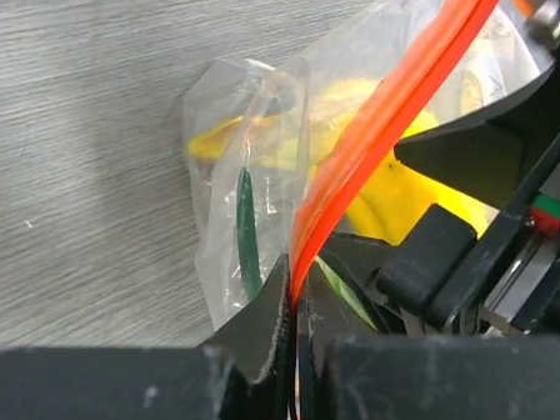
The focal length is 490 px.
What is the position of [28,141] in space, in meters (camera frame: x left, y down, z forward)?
(0.115, -0.031, 0.231)

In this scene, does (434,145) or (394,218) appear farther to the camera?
(394,218)

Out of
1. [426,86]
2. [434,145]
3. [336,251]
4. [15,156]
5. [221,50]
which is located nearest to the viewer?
[426,86]

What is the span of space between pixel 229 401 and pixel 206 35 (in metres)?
0.268

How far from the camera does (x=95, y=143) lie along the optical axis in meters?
0.246

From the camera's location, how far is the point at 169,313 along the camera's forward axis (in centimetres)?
26.1

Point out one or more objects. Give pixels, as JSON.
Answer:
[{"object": "zip-top bag", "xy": [390, 114]}]

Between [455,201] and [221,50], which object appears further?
[221,50]

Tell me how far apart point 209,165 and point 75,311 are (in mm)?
98

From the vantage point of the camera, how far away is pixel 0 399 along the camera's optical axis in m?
0.032

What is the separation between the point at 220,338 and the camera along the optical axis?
8.8 centimetres

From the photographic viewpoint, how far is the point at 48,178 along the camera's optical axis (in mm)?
235

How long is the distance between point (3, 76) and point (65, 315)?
11.3 cm

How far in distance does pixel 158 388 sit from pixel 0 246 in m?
0.224

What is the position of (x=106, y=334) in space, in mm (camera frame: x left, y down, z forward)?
(85, 61, 245)

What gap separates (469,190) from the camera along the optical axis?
0.205m

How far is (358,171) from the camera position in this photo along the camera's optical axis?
105 millimetres

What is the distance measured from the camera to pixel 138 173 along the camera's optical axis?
256mm
